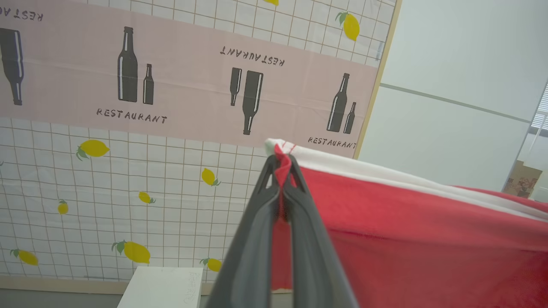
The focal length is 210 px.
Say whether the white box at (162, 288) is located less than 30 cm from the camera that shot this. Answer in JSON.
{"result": false}
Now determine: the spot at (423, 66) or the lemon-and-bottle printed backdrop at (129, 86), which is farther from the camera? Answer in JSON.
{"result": "spot at (423, 66)"}
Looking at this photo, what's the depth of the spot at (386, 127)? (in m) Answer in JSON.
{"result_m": 0.950}
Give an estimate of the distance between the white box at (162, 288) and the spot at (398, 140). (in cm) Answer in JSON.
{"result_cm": 111.1}
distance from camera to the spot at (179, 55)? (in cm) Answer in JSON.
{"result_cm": 52.7}
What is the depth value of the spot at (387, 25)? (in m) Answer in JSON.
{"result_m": 0.608}
